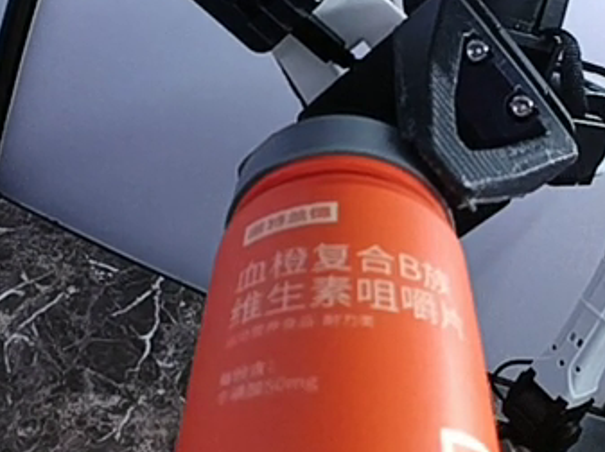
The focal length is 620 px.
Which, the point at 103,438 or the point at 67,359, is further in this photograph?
the point at 67,359

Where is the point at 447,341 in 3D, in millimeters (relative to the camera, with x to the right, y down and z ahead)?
(22, 18, 90)

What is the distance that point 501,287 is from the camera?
81.1cm

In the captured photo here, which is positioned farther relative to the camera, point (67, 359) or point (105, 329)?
point (105, 329)

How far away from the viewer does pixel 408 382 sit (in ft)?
0.264

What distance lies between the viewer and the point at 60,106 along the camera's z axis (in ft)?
2.553

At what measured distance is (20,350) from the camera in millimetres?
549

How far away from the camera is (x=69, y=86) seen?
76.6cm

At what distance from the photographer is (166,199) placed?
0.810 meters

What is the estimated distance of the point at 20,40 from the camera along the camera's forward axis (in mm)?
732

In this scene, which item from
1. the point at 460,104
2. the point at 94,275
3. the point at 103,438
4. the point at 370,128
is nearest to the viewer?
the point at 370,128

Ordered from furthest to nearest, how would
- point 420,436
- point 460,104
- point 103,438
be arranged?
point 103,438 → point 460,104 → point 420,436

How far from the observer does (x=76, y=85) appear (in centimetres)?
76.5

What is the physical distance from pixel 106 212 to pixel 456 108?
0.726 metres

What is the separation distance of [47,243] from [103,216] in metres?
0.123

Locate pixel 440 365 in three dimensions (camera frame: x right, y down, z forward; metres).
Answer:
(0.020, 0.020, 0.085)

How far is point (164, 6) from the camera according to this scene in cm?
71.3

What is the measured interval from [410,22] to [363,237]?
96 millimetres

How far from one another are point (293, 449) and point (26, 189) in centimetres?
86.1

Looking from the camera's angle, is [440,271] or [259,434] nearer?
[259,434]

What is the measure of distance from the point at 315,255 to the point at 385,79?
110mm

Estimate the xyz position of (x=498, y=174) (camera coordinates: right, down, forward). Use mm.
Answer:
(46, -12, 141)

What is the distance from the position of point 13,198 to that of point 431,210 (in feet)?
2.803
